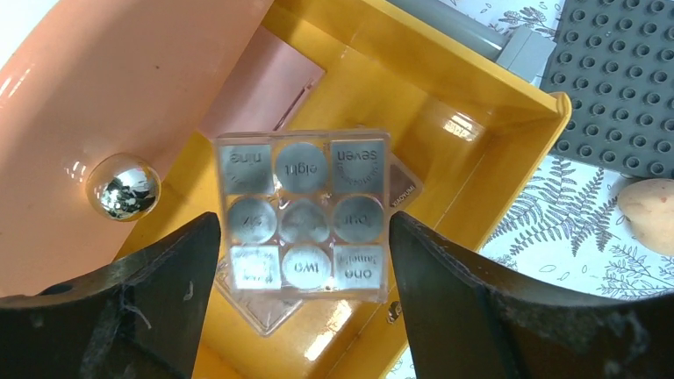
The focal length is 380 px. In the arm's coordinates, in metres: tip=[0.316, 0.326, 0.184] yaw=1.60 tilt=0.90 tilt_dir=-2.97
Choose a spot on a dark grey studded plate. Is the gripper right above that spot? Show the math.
Dark grey studded plate: pixel (610, 63)
Where the gripper would land: (303, 219)
Offset right in the picture ≈ 0.200 m
Offset up in the picture ≈ 0.099 m
Picture right, in the arm's axes = (cos(yaw), sin(yaw)) = (cos(1.60), sin(1.60)) = (-0.029, 1.000)
Picture up, in the arm's axes = (-sin(yaw), cos(yaw)) = (-1.000, -0.029)
Move = offset right * picture right + offset up * picture up = 0.200 * (-0.029, 1.000) + 0.099 * (-1.000, -0.029) = (-0.105, 0.197) m
Target = tip + move = (0.316, 0.326) + (-0.105, 0.197) = (0.211, 0.523) m
Distance to move = sqrt((-0.105)^2 + 0.197^2) = 0.223 m
Lined up (within 0.02 m)? 0.223 >= 0.02, so no
